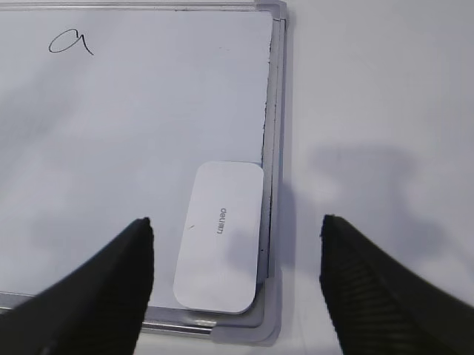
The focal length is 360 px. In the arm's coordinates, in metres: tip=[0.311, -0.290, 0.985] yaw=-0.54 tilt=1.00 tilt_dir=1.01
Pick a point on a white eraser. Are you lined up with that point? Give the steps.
White eraser: at (221, 237)
Spot straight below the gripper: (226, 328)
Offset right in the picture ~ -0.004 m
Offset up in the picture ~ 0.064 m
Picture right, in the arm's axes = (cos(yaw), sin(yaw)) = (cos(-0.54), sin(-0.54)) = (0.858, -0.514)
Picture up, in the arm's axes = (-sin(yaw), cos(yaw)) = (0.514, 0.858)
Move = offset right * picture right + offset up * picture up = -0.004 * (0.858, -0.514) + 0.064 * (0.514, 0.858) = (0.029, 0.057) m
New position = tip + move = (0.311, -0.290) + (0.029, 0.057) = (0.340, -0.233) m
Distance to move = sqrt(0.029**2 + 0.057**2) = 0.064 m
Lined up (within 0.02 m)? 0.064 >= 0.02, so no
